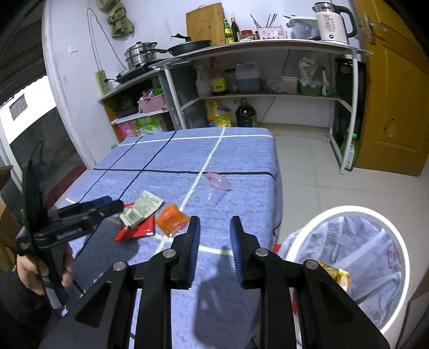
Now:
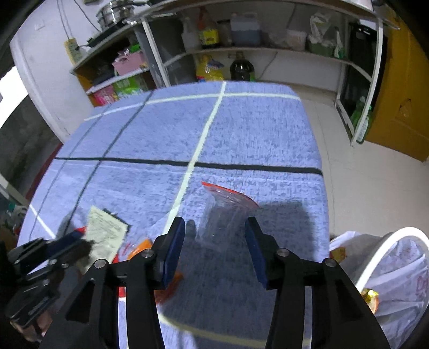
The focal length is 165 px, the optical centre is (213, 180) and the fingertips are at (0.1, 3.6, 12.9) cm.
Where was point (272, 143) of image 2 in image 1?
[245, 162]
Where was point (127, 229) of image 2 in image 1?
[161, 202]
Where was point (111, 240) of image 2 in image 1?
[150, 207]
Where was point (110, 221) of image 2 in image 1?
[153, 198]
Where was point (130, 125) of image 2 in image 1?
[161, 152]
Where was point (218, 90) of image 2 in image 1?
[219, 133]
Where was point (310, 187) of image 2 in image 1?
[262, 180]
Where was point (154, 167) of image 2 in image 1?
[179, 174]
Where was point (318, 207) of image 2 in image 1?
[264, 189]
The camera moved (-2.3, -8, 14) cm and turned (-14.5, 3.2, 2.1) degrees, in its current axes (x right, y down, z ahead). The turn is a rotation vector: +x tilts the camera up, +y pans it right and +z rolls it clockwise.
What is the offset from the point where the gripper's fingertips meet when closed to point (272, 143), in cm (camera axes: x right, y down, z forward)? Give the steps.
In image 1: (245, 162)
Lens distortion: too large to triangulate
Depth by eye ≈ 17.4 cm
Right of the camera ≈ 6.6 cm
Down from the camera ≈ -4.1 cm
From the fingertips = (right, down, depth) - fingertips = (6.6, -4.1, 17.4) - (0.1, 3.6, 12.9) = (6.5, -7.7, 4.5) cm
Would closing now pinch that exact spot? no
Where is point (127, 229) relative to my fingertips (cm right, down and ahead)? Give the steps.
In image 1: (161, 202)
Lens distortion: too large to triangulate
Depth by eye ≈ 14.6 cm
Right of the camera ≈ -8.7 cm
Down from the camera ≈ 5.0 cm
From the fingertips = (right, down, depth) - fingertips = (-8.7, 5.0, 14.6) - (0.1, 3.6, 12.9) = (-8.8, 1.4, 1.7) cm
Would closing now pinch that exact spot? no
